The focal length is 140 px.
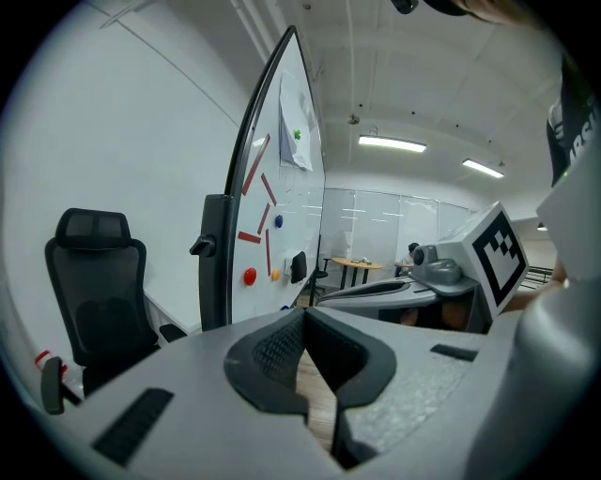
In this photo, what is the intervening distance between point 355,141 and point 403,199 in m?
1.77

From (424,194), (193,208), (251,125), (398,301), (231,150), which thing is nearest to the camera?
(398,301)

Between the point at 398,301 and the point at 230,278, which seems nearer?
the point at 398,301

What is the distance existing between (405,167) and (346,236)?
231.2 centimetres

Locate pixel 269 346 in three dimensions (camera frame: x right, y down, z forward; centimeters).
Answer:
(-1.7, 5.9, 6.6)

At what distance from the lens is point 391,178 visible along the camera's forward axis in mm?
2918

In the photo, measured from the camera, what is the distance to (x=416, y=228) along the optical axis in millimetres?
2821

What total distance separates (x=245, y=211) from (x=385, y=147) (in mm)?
4104

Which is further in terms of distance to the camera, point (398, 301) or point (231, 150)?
point (231, 150)

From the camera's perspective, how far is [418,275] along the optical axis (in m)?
0.12

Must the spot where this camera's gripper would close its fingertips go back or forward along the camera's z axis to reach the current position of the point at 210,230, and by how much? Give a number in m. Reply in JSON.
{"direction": "forward", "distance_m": 0.030}

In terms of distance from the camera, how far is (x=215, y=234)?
0.14 m

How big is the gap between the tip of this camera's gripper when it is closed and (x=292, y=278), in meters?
0.28

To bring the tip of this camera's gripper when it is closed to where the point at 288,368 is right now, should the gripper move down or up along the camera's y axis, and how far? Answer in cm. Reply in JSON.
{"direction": "down", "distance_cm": 3.5}

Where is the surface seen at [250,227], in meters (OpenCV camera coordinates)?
(-0.079, -0.018, 0.212)

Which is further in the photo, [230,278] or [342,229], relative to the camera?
[342,229]

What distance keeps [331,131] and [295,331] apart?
3.67 meters

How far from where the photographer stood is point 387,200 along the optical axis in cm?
296.6

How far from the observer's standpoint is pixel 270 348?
0.218ft

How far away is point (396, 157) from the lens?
282.9cm

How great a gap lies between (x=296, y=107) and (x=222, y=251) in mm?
411

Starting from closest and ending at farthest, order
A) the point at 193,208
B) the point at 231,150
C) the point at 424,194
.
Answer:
the point at 193,208 < the point at 231,150 < the point at 424,194

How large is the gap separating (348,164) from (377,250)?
2.17 metres

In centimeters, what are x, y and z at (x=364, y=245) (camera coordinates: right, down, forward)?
(144.7, 13.7, 307.1)

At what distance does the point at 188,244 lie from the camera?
0.90m

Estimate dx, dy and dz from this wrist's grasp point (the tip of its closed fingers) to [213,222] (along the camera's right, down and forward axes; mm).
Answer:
(-103, -71, 30)

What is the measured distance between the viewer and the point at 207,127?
84.5 cm
